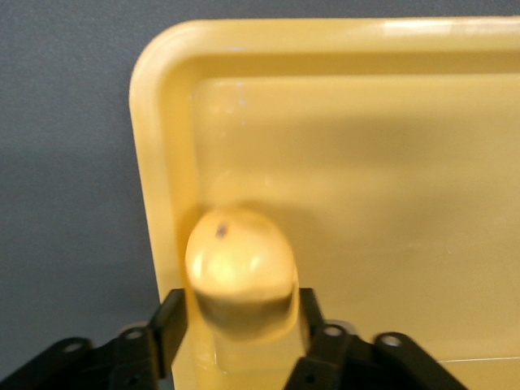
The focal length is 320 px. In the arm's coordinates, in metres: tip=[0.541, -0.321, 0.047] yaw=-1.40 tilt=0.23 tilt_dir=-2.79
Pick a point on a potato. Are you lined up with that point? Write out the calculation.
Potato: at (240, 265)
Going straight down, the gripper lands at: (242, 317)
Error right in the picture ≈ 0.001 m
Error up in the picture ≈ 0.038 m
Picture right, in the arm's axes = (cos(yaw), sin(yaw)) = (cos(-1.40), sin(-1.40)) = (0.170, -0.985)
Picture up, in the arm's axes = (-sin(yaw), cos(yaw)) = (0.985, 0.170)
Move = error right * picture right + error up * picture up = 0.001 * (0.170, -0.985) + 0.038 * (0.985, 0.170) = (0.038, 0.005) m
Target = tip + move = (0.541, -0.321) + (0.038, 0.005) = (0.579, -0.316) m
Length of the move = sqrt(0.038^2 + 0.005^2) = 0.038 m
Lined up (within 0.02 m)? 0.038 >= 0.02, so no
